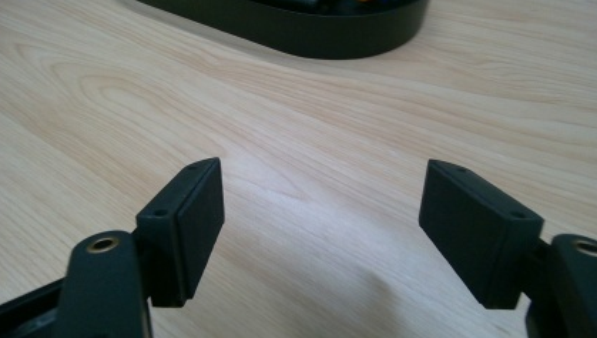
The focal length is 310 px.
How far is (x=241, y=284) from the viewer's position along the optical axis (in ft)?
0.397

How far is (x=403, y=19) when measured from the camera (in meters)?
0.202

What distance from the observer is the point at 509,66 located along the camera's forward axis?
207mm

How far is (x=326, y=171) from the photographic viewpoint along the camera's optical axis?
15.4cm

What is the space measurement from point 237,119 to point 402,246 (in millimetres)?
110

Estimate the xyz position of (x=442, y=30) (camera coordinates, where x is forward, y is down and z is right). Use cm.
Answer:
(23.5, -10.5, 11.0)

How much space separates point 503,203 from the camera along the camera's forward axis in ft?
0.236

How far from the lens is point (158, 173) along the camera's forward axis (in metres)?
0.153

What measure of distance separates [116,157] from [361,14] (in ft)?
0.530

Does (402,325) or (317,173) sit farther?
(317,173)

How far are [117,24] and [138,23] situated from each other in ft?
0.053

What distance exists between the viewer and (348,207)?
0.141 metres

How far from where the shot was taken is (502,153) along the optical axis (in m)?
0.161

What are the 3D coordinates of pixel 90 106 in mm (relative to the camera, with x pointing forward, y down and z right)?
(183, -38, -124)

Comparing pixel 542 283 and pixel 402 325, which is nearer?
pixel 542 283

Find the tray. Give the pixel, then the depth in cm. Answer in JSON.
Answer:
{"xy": [317, 33], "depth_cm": 19.7}

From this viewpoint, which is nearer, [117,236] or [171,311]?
[117,236]

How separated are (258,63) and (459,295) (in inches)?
6.87
